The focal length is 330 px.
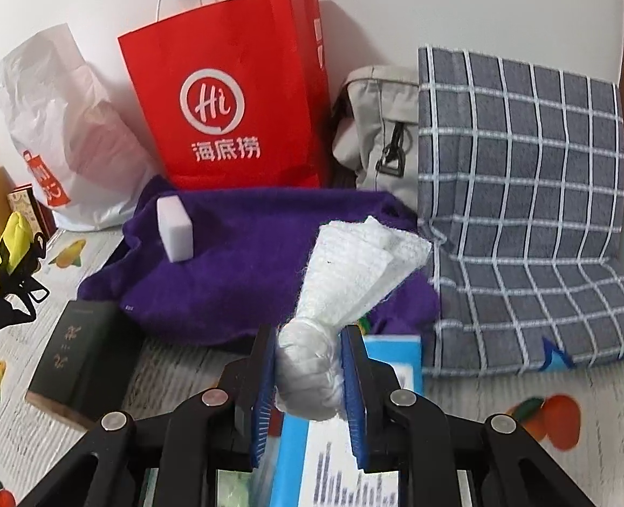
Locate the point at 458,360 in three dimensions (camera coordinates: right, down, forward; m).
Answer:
(0.115, 0.084, 0.235)

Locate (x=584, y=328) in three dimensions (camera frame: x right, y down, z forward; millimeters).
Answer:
(251, 69, 225)

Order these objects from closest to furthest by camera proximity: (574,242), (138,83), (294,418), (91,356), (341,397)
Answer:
(341,397) < (294,418) < (91,356) < (574,242) < (138,83)

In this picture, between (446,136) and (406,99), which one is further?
(406,99)

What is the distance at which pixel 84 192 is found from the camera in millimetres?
384

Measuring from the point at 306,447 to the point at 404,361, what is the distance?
0.084 meters

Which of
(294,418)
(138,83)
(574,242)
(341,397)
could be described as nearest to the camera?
(341,397)

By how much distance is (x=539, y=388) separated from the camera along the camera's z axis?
22.1 cm

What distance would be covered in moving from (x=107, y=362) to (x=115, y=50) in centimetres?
48.7

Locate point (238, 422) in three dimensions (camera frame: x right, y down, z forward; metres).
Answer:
(-0.017, 0.038, 0.068)

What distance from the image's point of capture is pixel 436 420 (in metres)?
0.064

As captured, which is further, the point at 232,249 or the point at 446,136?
the point at 232,249

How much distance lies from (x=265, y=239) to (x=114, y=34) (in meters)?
0.436

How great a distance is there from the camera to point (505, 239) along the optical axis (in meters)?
0.303

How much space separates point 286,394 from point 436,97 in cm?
27.5

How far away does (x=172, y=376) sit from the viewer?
278 millimetres

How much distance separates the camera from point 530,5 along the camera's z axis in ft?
0.911

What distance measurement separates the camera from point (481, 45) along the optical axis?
1.122ft

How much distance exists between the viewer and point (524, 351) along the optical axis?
22.7 centimetres

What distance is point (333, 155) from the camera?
39.7 centimetres

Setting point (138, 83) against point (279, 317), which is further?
point (138, 83)

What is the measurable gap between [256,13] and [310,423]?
0.364 meters

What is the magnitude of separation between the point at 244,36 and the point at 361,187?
0.734 feet
